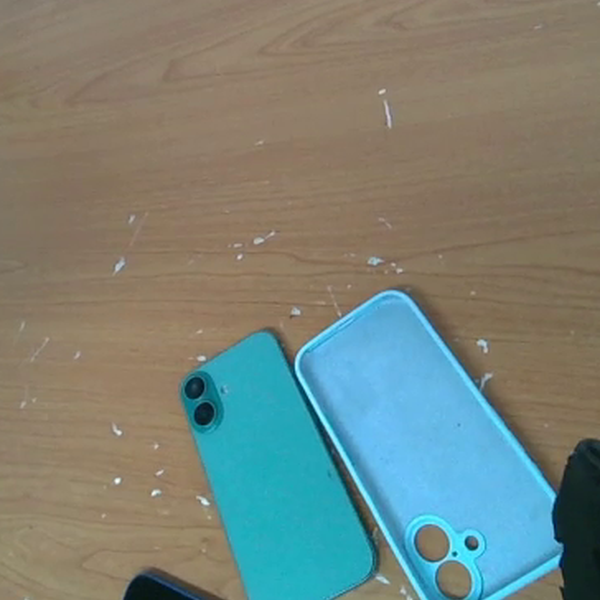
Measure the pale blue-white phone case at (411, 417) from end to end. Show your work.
True size ≈ 15.2 cm
Edges: (349, 313), (514, 591)
Size in the image = √((514 − 349)² + (591 − 313)²) = 323 px
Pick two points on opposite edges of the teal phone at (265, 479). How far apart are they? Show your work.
True size ≈ 6.9 cm
Edges: (216, 502), (328, 452)
Size in the image = √((328 − 216)² + (502 − 452)²) = 123 px
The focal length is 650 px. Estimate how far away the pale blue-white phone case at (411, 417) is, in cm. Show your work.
Depth = focal length × true size ÷ size in the image = 650 × 15.2 ÷ 323 = 30.6 cm
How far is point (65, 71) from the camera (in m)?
0.623
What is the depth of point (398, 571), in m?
0.306
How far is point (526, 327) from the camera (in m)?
0.326
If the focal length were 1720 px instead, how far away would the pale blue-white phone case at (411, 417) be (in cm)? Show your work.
Depth = focal length × true size ÷ size in the image = 1720 × 15.2 ÷ 323 = 80.9 cm
